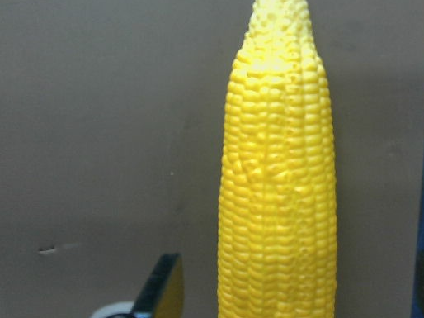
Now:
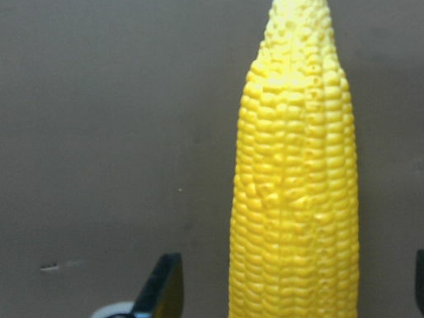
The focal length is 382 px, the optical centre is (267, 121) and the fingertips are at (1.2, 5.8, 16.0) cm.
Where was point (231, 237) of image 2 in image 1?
[219, 213]
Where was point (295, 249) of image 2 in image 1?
[277, 219]
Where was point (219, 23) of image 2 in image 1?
[208, 17]
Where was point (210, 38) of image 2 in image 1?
[199, 30]
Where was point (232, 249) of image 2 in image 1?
[220, 224]
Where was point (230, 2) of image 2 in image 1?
out of view
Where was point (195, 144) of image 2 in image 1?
[186, 130]
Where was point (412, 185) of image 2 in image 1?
[386, 167]
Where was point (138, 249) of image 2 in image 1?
[132, 234]
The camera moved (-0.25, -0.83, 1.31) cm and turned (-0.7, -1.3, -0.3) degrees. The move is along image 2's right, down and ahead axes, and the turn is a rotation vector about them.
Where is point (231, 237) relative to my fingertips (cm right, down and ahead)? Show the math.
Same point in image 1: (219, 213)
Lens distortion: small
With the camera's turn undone = (219, 213) rotated by (0.7, 1.3, 0.3) degrees = (227, 208)
Parallax in y = 208 − 237 = -29 px
Pixels from centre = 208 − 121 = 87 px
Depth = (focal length × move down − pixels from centre × move ahead) / parallax = (382 × (-0.83) − 87 × 1.31) / (-29) = (-317.06 − 113.97) / (-29) = -431.03 / (-29) = 14.9 cm
Right of the camera = (x − centre x) × depth / focal length = (231 − 267) × 14.9 / 382 = -1.4 cm
Down from the camera = (y − centre y) × depth / focal length = (237 − 121) × 14.9 / 382 = 4.5 cm
Offset = (right, down, depth) − fingertips = (-1.4, 4.5, 14.9) − (1.2, 5.8, 16.0) = (-2.6, -1.3, -1.1) cm
Between the fingers? maybe
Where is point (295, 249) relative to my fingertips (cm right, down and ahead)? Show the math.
Same point in image 1: (277, 219)
Lens distortion: small
With the camera's turn undone = (277, 219) rotated by (0.7, 1.3, 0.3) degrees = (285, 214)
Parallax in y = 214 − 249 = -35 px
Pixels from centre = 214 − 121 = 93 px
Depth = (focal length × move down − pixels from centre × move ahead) / parallax = (382 × (-0.83) − 93 × 1.31) / (-35) = (-317.06 − 121.83) / (-35) = -438.89 / (-35) = 12.5 cm
Right of the camera = (x − centre x) × depth / focal length = (295 − 267) × 12.5 / 382 = 0.9 cm
Down from the camera = (y − centre y) × depth / focal length = (249 − 121) × 12.5 / 382 = 4.2 cm
Offset = (right, down, depth) − fingertips = (0.9, 4.2, 12.5) − (1.2, 5.8, 16.0) = (-0.3, -1.6, -3.5) cm
Between the fingers? no
